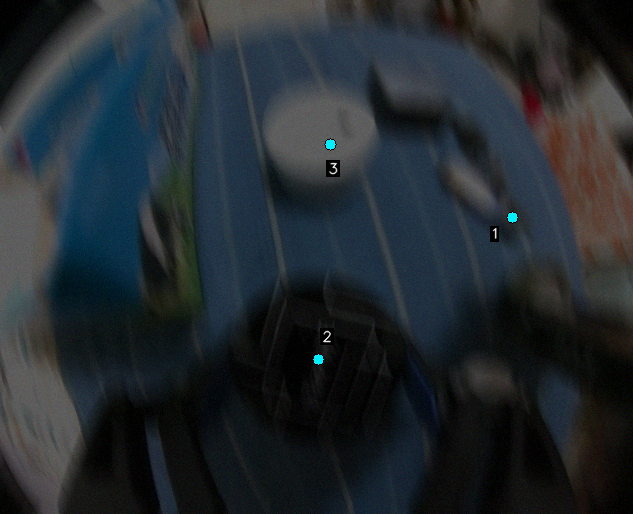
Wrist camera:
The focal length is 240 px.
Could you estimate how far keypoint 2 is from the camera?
around 0.088 m

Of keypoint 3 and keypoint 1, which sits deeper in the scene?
keypoint 1

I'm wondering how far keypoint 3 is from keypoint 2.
around 0.110 m

